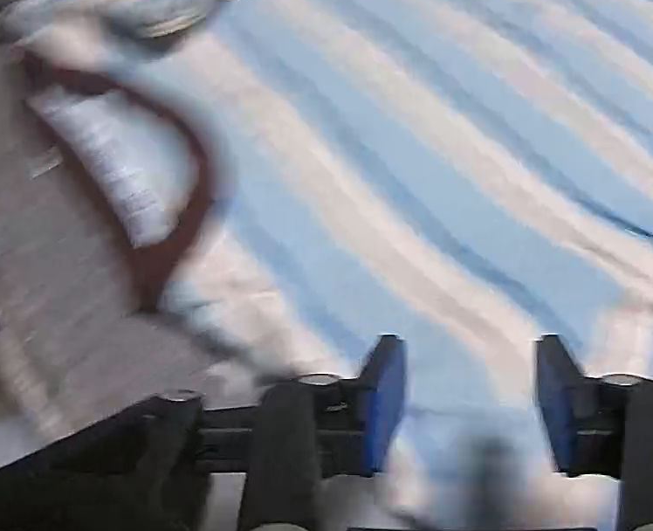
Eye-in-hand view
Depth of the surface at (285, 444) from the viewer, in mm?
83 millimeters.

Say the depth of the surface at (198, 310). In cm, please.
24.5 centimeters.

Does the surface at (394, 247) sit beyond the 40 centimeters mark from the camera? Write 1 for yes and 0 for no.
0

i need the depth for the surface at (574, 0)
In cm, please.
36.3 centimeters.

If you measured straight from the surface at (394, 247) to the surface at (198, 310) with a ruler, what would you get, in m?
0.080 meters.

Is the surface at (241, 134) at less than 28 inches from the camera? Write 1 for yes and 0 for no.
1

